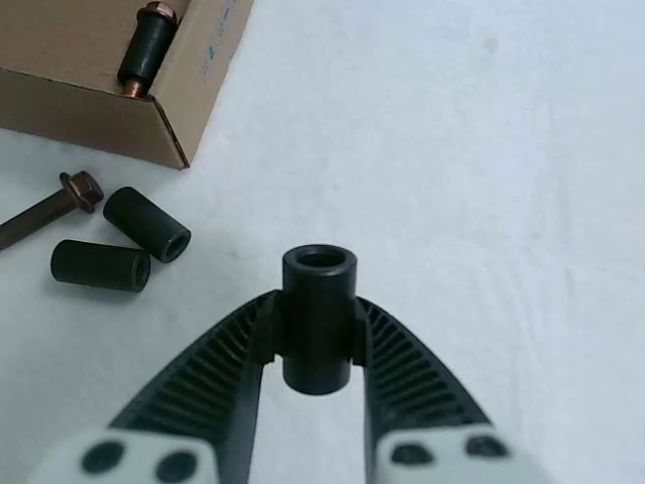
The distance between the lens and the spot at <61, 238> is 20.8 centimetres.
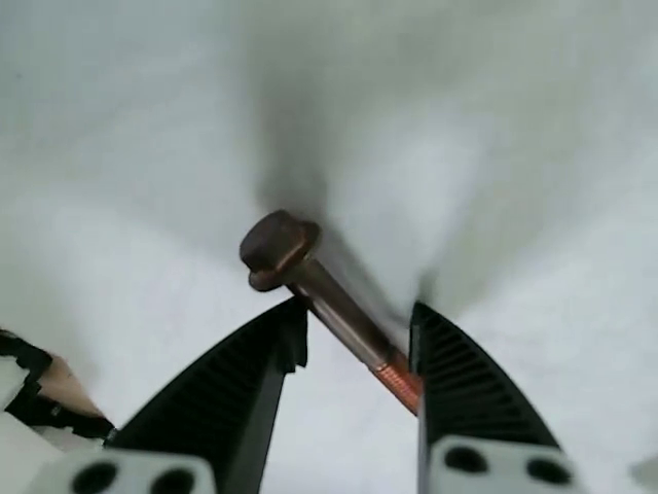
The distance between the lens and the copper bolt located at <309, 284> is 11.2 centimetres.
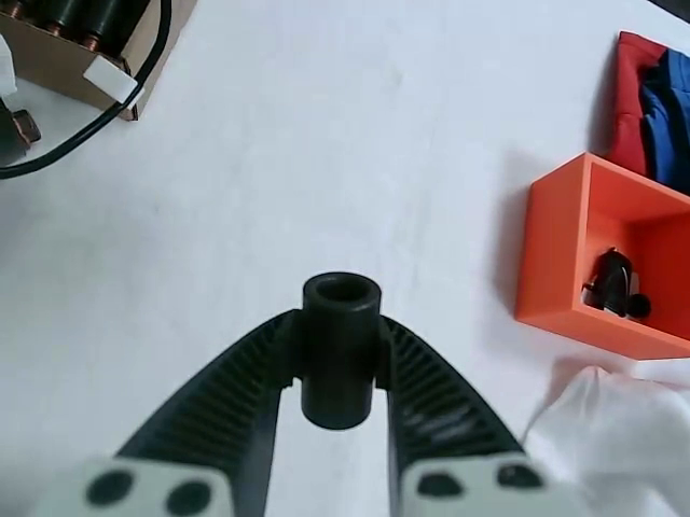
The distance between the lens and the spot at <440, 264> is 30.0 centimetres.
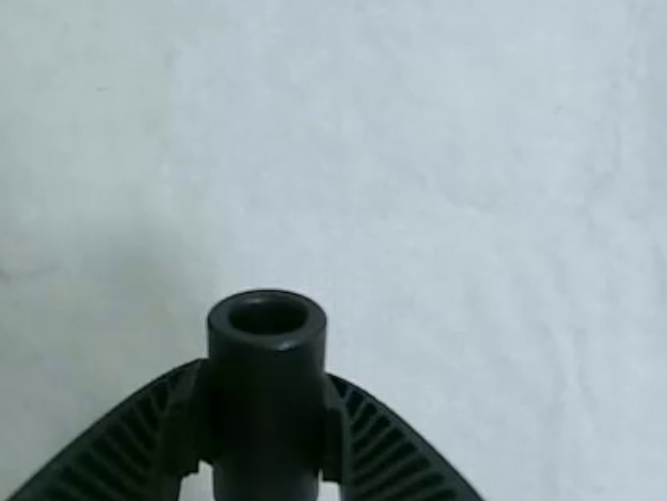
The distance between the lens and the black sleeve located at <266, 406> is 11.6 centimetres.
